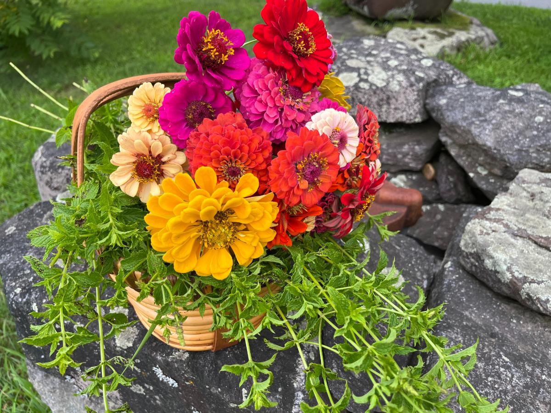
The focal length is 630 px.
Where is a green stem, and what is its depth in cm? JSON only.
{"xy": [297, 344], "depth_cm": 52.1}
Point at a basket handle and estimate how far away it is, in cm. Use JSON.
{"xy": [105, 99], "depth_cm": 59.6}
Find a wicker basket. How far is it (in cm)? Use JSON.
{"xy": [148, 304], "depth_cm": 58.0}
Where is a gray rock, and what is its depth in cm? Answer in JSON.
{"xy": [391, 77], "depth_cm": 115.1}
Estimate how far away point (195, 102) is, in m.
0.546
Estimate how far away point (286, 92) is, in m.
0.552
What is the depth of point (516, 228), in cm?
73.7
